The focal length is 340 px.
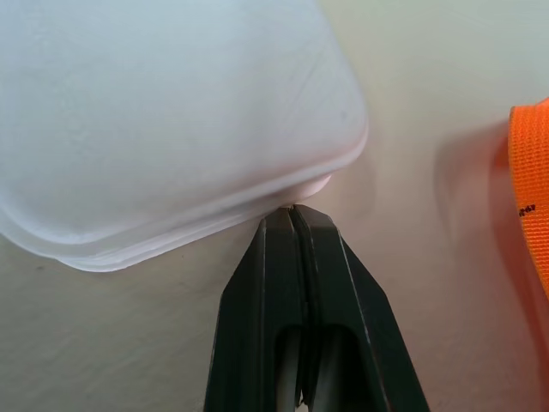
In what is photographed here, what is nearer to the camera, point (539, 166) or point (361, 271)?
point (361, 271)

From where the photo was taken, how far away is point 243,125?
0.274 ft

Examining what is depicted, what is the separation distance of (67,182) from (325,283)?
5.8 cm

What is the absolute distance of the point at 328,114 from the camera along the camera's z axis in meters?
0.09

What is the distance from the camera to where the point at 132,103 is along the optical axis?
8.0 centimetres

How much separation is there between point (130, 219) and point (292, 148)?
0.04 meters

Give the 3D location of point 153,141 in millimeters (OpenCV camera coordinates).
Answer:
(-27, -15, 78)

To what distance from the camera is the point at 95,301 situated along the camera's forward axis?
0.08 meters

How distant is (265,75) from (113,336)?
0.248 ft

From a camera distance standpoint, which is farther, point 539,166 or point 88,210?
point 539,166

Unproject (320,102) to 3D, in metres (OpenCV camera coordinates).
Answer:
(0.013, -0.028, 0.090)

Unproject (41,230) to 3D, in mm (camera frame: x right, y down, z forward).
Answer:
(-49, 5, 71)

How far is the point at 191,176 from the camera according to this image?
0.08 meters

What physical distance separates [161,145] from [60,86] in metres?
0.03

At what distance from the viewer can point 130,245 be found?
0.258 ft

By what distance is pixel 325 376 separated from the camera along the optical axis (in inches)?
2.37

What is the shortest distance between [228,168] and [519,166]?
91 millimetres

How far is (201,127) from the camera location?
81mm

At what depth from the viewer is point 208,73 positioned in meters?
0.09
